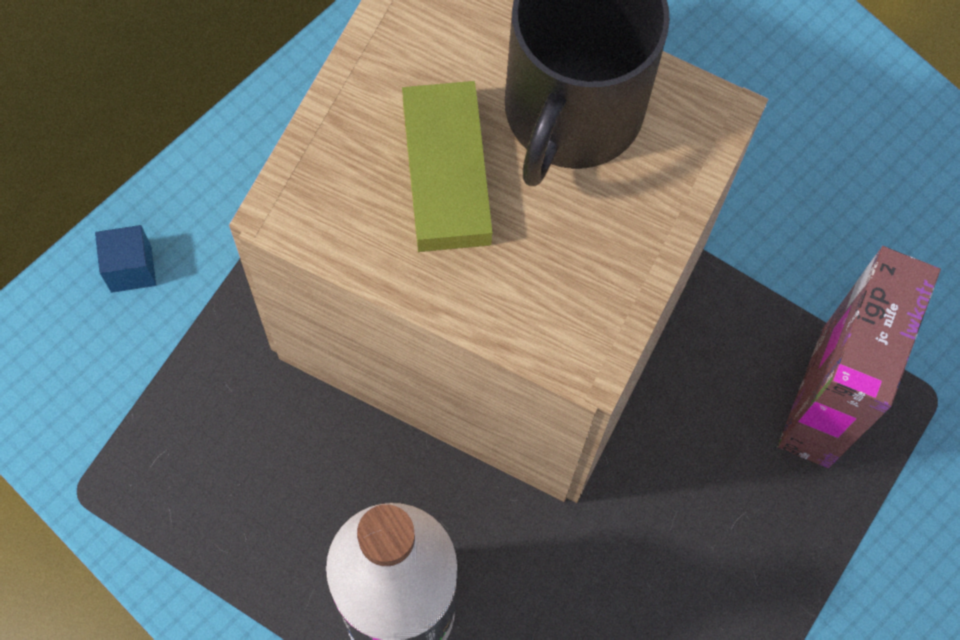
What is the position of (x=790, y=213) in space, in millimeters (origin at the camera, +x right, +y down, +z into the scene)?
(229, -79, 1279)

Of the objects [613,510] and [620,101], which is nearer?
[620,101]

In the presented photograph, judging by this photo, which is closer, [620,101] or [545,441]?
[620,101]

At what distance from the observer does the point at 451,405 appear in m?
1.114

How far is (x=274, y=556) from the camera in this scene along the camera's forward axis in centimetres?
119.6

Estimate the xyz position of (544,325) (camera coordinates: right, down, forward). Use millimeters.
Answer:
(37, 3, 980)

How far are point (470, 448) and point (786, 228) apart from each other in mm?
290

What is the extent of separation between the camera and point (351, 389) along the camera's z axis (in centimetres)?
121.4

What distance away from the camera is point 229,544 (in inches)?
47.17

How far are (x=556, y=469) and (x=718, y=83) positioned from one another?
0.908ft

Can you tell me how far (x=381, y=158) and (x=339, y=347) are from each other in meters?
0.160

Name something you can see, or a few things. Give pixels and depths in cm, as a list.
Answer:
- block (446, 166): 98.4 cm
- mug (581, 55): 102.5 cm

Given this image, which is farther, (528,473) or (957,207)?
(957,207)

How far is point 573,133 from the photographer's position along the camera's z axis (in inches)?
37.79

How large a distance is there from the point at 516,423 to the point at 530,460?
0.079 meters

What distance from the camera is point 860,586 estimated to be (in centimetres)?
119.9

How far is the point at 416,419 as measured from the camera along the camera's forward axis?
1201 millimetres

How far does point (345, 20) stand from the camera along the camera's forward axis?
4.324 ft
